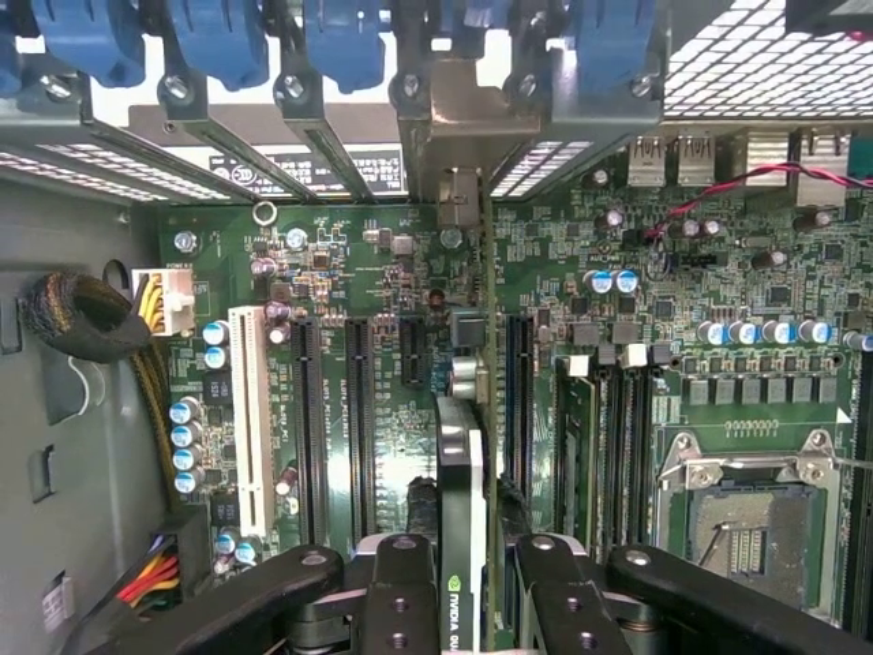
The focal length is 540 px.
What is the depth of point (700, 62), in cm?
12.2
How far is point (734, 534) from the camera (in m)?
0.218
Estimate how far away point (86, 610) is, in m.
0.167
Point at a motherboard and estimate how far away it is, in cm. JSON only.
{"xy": [677, 385], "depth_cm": 21.2}
